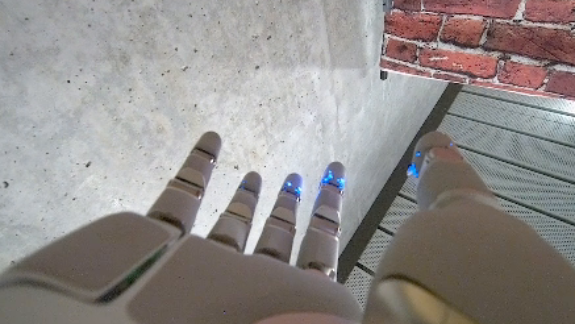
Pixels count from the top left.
Question: Tell me: point [303, 121] or point [204, 116], which is nearer the camera? Answer in a sentence.
Answer: Looking at point [303, 121] and point [204, 116], the camera sits closer to point [204, 116].

Question: Tell me: point [459, 120] or point [308, 182], which is nearer the camera? Answer in a sentence.
Answer: Looking at point [459, 120] and point [308, 182], the camera sits closer to point [308, 182].

Question: Tell me: point [340, 269] or point [144, 140], which is nearer the camera? Answer in a sentence.
Answer: Looking at point [340, 269] and point [144, 140], the camera sits closer to point [144, 140].

Question: depth from camera for point [148, 144]
Answer in a sentence.
Answer: Point [148, 144] sits 45.3 cm from the camera.

Question: Please estimate how far point [204, 116] lies from point [459, 120]. Answer in a sentence.
Answer: A straight line from point [204, 116] to point [459, 120] would be 150.3 cm long.

